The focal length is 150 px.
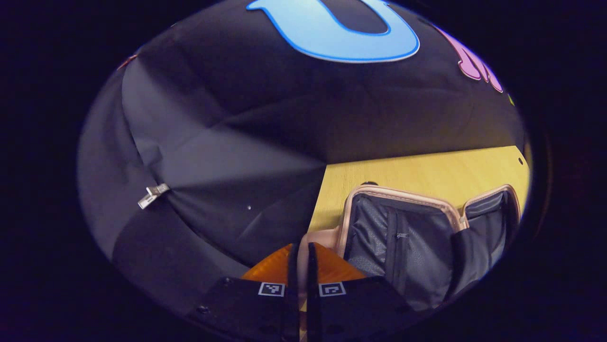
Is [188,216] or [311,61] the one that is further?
[188,216]

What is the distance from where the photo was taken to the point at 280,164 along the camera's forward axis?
0.462 metres

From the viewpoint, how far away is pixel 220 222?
396 millimetres

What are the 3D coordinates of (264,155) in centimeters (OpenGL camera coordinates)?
(-11.2, 6.0, -43.2)

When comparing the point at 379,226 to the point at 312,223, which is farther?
the point at 312,223

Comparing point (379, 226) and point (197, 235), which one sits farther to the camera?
point (197, 235)

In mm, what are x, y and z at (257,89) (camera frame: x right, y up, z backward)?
(-101, 211, -275)

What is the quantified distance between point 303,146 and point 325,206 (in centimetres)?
19.9

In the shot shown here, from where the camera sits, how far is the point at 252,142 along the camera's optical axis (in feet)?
1.322

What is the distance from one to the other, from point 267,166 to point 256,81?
0.272 m

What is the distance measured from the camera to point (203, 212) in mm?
364

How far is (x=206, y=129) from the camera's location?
0.344 m

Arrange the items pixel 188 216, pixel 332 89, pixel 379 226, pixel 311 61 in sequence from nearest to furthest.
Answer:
pixel 379 226 < pixel 311 61 < pixel 332 89 < pixel 188 216

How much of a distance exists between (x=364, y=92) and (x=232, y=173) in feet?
1.336

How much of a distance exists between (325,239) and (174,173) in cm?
41.5

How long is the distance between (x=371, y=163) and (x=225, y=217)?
1.643 ft

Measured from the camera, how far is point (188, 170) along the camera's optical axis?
1.085ft

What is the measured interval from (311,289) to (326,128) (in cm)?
36.1

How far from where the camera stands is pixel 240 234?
17.07 inches

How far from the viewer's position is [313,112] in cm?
32.0

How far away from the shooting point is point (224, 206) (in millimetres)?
404

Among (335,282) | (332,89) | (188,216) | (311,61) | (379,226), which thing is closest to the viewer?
(335,282)

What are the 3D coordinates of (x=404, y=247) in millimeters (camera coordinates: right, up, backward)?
(120, -98, -129)
